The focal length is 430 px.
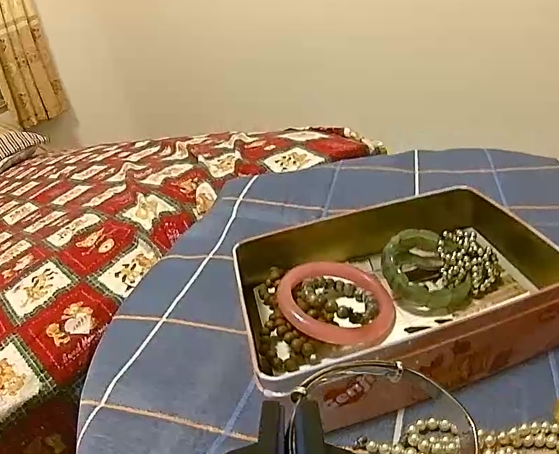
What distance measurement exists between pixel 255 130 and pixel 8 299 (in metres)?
1.720

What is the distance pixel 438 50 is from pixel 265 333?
1387mm

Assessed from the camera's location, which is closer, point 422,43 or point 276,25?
point 422,43

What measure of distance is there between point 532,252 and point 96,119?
257.5cm

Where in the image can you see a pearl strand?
(523, 446)

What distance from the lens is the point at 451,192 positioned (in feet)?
1.104

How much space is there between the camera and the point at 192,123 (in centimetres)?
227.8

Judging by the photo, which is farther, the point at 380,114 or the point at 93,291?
the point at 380,114

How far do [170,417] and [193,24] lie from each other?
6.781 feet

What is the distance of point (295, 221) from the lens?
433 mm

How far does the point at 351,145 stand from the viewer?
694mm

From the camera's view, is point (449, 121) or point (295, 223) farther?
point (449, 121)

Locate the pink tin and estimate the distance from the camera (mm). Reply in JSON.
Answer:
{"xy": [489, 339], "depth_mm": 203}

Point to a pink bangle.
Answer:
(336, 304)

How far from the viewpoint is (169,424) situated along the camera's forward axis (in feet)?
0.735

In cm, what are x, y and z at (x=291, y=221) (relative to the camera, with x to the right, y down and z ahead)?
(1.3, -0.5, 43.2)

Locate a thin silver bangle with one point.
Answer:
(462, 436)

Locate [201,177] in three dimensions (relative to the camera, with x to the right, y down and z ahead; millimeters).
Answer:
(-108, -71, 588)

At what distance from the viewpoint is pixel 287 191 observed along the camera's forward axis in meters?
0.475

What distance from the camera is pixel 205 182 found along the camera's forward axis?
562 mm

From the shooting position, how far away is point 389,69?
148.1 cm

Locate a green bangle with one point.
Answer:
[426, 269]
